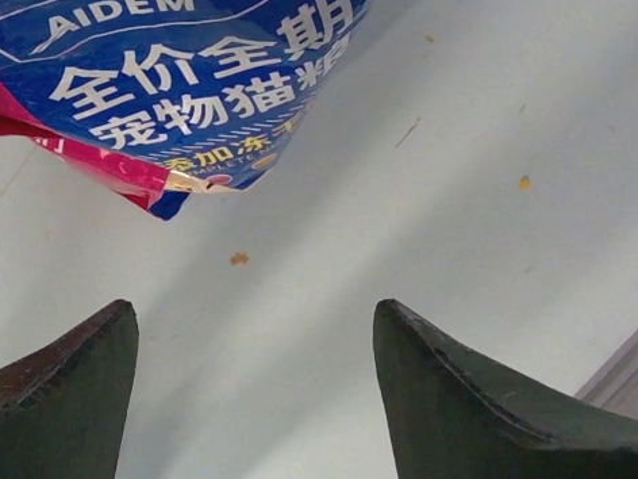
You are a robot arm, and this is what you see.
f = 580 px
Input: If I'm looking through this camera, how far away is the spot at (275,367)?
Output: Approx. 429 millimeters.
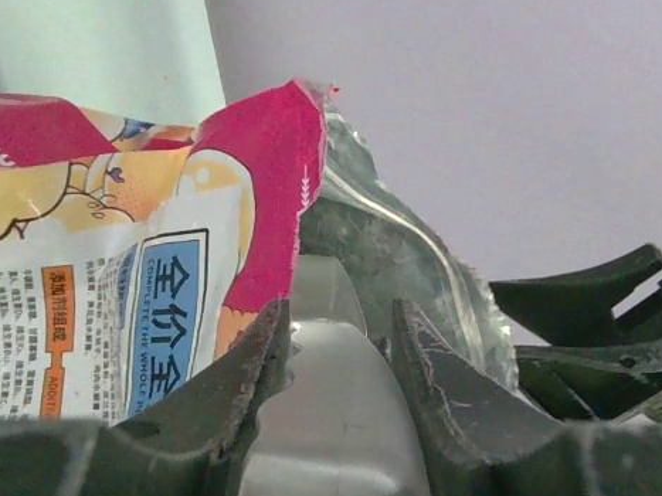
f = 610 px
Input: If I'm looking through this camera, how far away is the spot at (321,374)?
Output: Approx. 108 millimeters.
